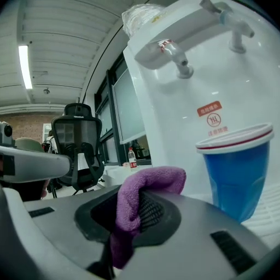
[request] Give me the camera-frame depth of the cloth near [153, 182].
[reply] The cloth near [153, 182] sits about 8 cm away.
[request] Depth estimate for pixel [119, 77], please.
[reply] The camera is 148 cm from pixel [119, 77].
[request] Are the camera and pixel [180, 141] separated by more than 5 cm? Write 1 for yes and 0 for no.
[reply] 1
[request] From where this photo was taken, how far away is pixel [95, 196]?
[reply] I'd estimate 6 cm.
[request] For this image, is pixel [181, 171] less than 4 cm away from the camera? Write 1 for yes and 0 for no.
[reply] 0
